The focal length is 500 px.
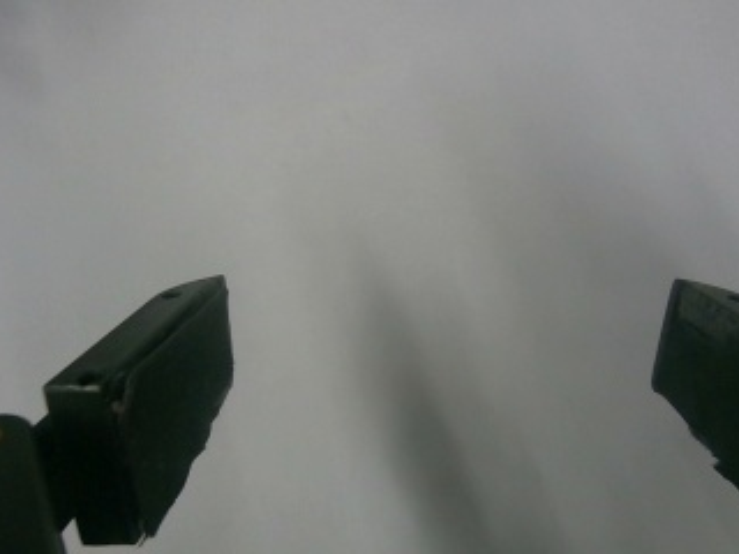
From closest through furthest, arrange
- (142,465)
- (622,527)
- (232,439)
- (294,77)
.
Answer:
(142,465) < (622,527) < (232,439) < (294,77)

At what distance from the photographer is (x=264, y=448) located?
0.523 feet

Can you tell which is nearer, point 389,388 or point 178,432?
point 178,432

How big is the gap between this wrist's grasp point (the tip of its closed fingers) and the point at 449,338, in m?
0.05

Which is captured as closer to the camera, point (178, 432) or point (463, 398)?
point (178, 432)

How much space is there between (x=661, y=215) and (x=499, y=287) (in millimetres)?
59

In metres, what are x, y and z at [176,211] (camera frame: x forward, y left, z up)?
(0.184, 0.069, 0.024)

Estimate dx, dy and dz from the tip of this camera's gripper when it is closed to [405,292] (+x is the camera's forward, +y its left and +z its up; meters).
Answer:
(0.055, 0.002, 0.001)

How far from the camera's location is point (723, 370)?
0.07m

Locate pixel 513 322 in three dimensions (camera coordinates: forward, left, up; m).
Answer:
(0.160, -0.047, -0.015)

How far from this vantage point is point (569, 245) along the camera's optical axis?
16.4cm

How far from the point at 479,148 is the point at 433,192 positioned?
0.076 ft

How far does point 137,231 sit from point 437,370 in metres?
0.12

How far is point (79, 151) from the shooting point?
0.20m

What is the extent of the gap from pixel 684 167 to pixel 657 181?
11 mm

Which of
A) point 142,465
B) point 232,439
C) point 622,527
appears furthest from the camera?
point 232,439

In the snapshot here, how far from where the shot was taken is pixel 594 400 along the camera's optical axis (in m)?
0.15

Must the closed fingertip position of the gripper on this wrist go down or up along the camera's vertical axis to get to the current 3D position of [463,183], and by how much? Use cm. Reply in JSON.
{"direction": "up", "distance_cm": 3.9}

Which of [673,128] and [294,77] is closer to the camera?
[673,128]

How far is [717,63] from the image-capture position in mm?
173

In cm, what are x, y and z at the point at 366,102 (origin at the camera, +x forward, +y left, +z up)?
(18.6, 0.1, 6.5)

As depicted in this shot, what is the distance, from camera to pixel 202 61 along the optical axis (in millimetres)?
199

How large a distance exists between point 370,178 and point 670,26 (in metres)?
0.12

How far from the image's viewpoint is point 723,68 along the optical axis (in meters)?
0.17

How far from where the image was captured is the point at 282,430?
0.16 m

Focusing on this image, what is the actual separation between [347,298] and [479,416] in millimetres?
56

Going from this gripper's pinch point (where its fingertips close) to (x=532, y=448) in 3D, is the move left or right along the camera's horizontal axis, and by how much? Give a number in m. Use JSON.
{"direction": "right", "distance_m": 0.035}
